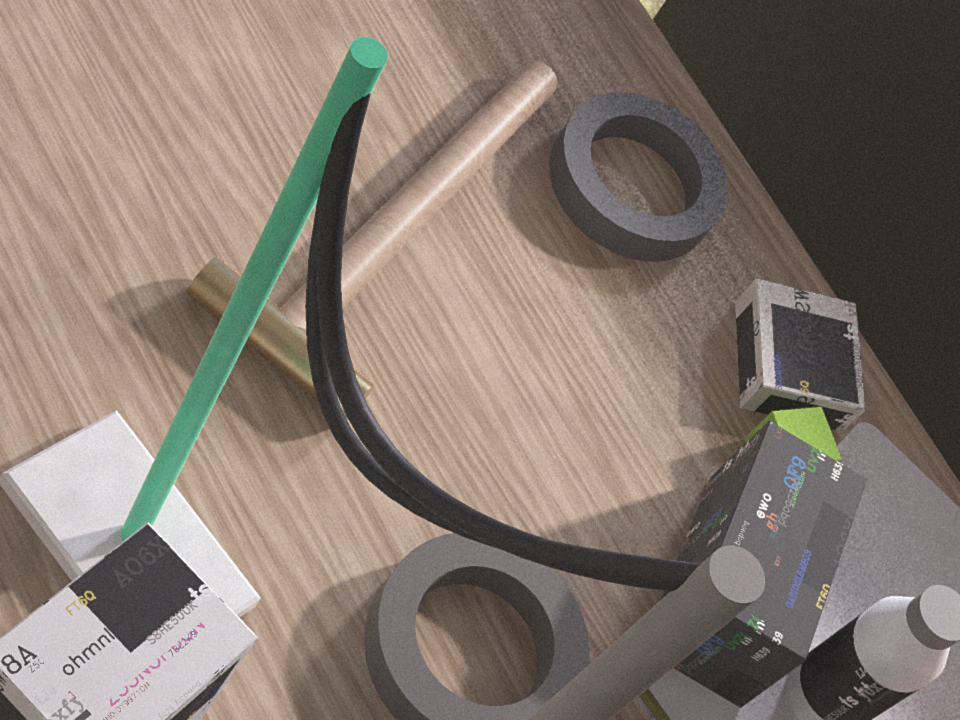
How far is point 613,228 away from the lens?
1.12 m

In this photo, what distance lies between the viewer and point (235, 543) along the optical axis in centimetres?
94.8

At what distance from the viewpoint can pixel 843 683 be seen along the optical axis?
977 mm

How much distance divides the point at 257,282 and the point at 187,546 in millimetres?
249

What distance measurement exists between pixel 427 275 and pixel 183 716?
378 millimetres

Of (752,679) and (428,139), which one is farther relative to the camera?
(428,139)

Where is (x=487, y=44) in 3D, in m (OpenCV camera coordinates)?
(0.005, -0.201, 1.186)

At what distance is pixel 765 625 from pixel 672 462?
0.489 ft

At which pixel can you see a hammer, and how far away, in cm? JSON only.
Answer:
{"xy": [383, 227], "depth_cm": 105.0}

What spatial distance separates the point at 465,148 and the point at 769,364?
8.69 inches

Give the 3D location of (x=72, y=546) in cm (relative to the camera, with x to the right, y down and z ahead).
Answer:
(-19.7, 9.0, 90.0)

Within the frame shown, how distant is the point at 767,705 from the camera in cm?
101.4

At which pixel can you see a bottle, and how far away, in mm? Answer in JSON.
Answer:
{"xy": [877, 657], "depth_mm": 950}

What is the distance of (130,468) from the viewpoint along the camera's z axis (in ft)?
3.06

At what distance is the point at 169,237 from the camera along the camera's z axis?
3.368ft

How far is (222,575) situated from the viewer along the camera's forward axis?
920 mm

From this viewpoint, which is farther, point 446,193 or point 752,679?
point 446,193

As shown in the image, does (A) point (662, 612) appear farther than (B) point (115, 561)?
No

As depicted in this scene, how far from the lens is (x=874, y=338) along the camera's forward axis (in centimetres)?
168.4
